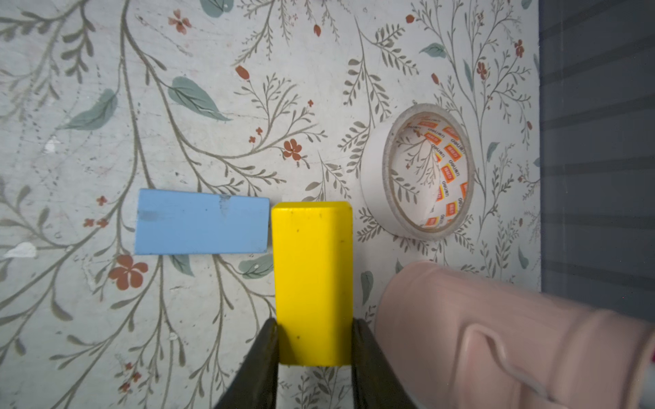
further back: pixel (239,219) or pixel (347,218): pixel (239,219)
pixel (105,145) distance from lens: 4 in
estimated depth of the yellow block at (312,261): 3 in
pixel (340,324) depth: 3 in
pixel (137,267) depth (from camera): 5 in
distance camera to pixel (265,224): 5 in
